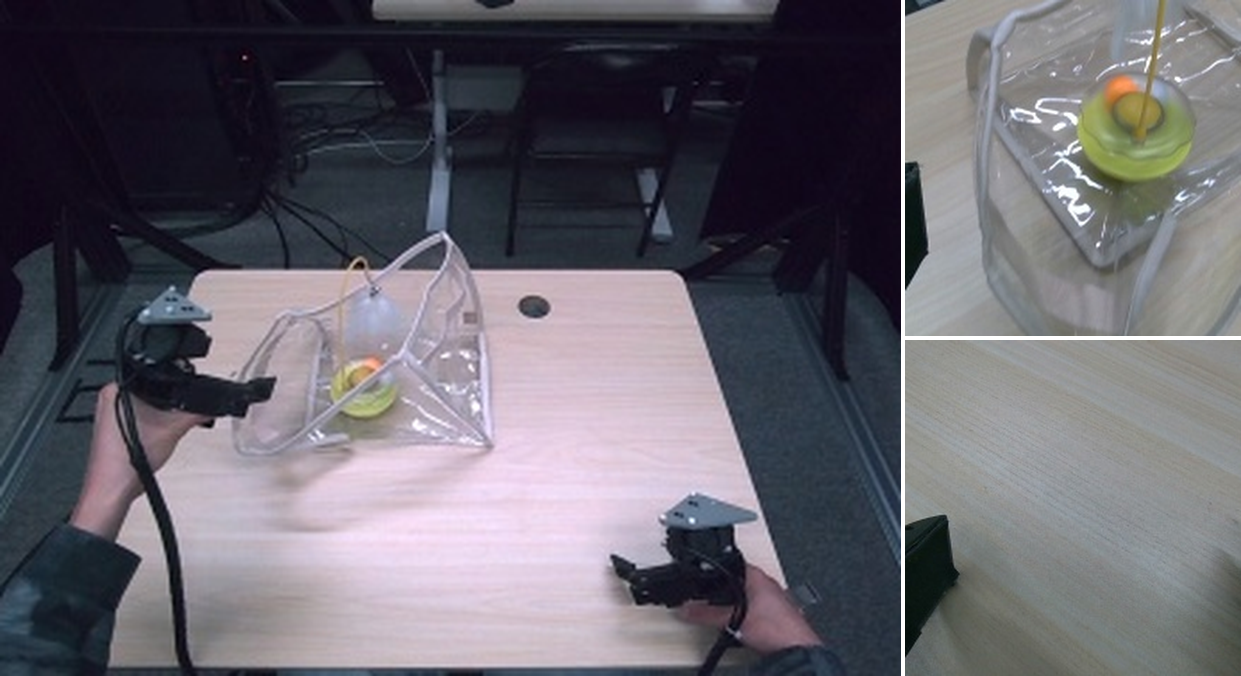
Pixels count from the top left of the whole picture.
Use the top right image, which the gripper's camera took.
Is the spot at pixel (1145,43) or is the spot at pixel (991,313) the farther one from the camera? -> spot at pixel (1145,43)
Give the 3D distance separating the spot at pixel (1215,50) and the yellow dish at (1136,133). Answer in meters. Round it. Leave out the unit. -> 0.17
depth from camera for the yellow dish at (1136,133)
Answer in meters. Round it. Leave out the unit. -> 0.27
